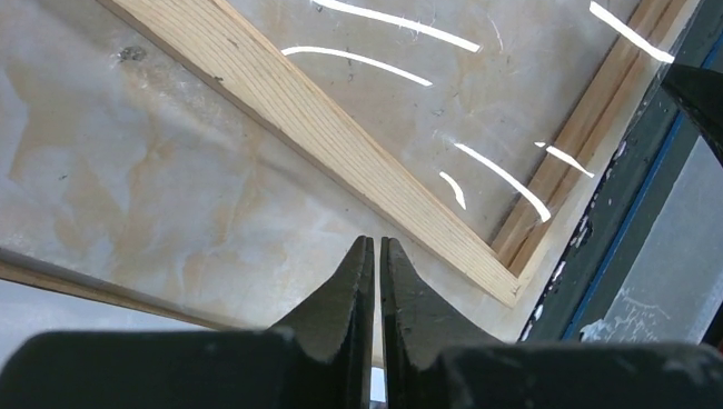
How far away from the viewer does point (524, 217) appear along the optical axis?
0.865 ft

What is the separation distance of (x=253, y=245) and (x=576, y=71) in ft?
0.646

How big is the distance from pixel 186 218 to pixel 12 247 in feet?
0.144

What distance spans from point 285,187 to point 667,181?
35.5 cm

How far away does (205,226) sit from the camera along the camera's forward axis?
0.510 ft

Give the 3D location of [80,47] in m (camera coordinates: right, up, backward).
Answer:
(-0.068, 0.038, -0.117)

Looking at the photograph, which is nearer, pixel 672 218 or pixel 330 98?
pixel 330 98

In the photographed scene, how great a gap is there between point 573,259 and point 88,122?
12.33 inches

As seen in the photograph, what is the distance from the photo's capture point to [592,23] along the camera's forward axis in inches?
9.76

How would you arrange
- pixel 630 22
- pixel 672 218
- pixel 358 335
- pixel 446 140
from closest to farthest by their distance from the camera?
1. pixel 358 335
2. pixel 446 140
3. pixel 630 22
4. pixel 672 218

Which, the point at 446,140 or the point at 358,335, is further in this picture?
the point at 446,140

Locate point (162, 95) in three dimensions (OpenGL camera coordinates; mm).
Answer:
(-55, 30, -133)

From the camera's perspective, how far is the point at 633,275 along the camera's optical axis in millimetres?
415

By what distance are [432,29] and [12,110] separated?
0.137 m

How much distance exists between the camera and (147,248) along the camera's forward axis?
0.480 ft

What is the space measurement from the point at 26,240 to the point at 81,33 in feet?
0.179

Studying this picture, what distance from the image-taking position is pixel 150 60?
12.7 cm

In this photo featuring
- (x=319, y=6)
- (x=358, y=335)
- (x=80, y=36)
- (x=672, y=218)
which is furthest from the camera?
(x=672, y=218)

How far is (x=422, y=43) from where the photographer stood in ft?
0.596

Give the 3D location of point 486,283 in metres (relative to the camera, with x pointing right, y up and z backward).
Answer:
(0.066, -0.042, -0.252)

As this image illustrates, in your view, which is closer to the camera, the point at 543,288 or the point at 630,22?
the point at 630,22

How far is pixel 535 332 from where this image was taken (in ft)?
1.121

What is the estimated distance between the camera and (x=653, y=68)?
0.273 metres
